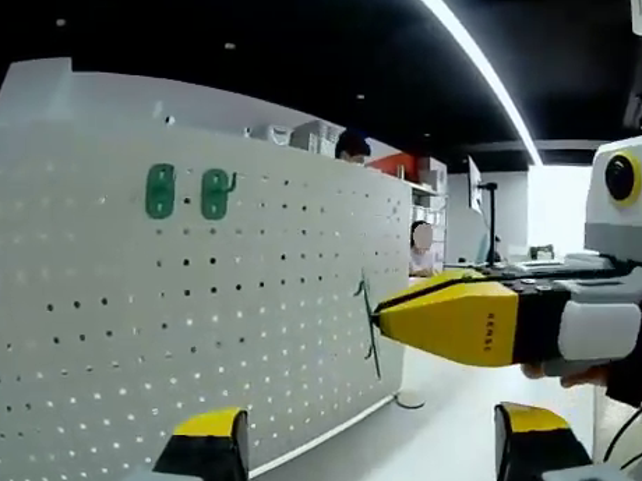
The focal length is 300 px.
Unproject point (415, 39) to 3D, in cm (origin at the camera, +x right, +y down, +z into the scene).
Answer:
(76.8, -190.3, 218.3)

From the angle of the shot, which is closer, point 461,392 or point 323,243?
point 323,243

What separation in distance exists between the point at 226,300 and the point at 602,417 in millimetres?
596

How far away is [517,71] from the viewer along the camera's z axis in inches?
91.24

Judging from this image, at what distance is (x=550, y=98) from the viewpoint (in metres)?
2.557

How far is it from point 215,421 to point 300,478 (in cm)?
27.9

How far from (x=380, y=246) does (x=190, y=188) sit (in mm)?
270

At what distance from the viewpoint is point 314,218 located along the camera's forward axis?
33.0 cm

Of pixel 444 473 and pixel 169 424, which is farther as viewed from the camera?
pixel 444 473

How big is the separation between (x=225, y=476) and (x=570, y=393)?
2.018ft

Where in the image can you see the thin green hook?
(373, 340)

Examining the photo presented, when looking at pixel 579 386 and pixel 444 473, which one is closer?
pixel 444 473

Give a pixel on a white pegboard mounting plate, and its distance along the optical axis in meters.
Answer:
(127, 338), 0.196 meters

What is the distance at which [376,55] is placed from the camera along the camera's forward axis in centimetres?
247.2

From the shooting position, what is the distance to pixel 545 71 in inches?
84.22

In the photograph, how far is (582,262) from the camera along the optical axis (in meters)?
0.101

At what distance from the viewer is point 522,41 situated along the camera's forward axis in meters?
1.835

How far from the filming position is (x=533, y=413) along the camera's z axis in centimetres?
6.9

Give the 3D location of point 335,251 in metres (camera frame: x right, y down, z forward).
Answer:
(0.017, 0.013, 0.352)
